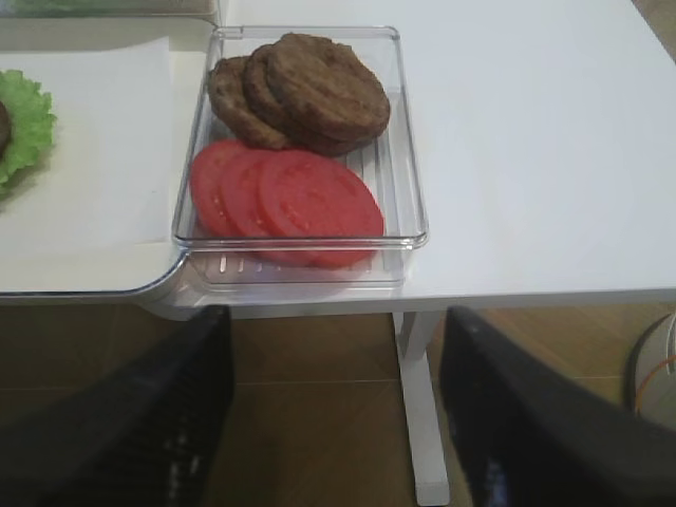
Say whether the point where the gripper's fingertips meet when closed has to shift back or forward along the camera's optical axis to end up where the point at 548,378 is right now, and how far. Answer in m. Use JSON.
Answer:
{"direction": "back", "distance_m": 0.037}

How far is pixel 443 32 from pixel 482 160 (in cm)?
15.2

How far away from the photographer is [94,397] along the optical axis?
7.6 centimetres

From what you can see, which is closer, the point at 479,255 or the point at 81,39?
the point at 479,255

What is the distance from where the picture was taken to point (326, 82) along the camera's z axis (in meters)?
0.324

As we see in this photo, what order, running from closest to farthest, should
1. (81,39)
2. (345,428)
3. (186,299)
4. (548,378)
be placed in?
(548,378) → (186,299) → (81,39) → (345,428)

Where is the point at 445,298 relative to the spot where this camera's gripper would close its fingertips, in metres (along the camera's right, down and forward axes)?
(0.062, 0.011, 0.182)

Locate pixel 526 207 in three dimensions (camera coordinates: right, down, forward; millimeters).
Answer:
(122, -20, 340)

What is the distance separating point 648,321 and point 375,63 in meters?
0.998

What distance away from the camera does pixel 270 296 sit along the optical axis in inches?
11.66

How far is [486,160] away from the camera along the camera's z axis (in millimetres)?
364

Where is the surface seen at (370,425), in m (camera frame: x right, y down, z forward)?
(0.057, 0.366, 1.008)

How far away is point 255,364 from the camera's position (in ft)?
3.524

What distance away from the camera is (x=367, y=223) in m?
0.304

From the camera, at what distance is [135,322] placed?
1.132 m

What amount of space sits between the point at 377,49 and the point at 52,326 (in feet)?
3.416

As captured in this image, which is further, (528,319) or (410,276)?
(528,319)

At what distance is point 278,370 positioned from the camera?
1.067 m

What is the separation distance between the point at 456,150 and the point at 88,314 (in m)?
1.026

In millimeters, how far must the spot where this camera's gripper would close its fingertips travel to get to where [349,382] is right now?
964

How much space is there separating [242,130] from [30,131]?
0.476 feet

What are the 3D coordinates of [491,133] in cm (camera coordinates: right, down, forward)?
(11.1, -7.6, 38.0)

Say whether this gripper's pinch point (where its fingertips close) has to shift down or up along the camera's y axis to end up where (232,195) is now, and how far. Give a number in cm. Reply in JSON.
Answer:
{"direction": "up", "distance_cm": 4.9}

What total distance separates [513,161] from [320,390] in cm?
78.7

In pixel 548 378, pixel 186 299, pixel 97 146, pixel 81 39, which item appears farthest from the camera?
pixel 81 39

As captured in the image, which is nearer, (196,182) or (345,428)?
(196,182)

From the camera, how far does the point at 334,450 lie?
3.250ft
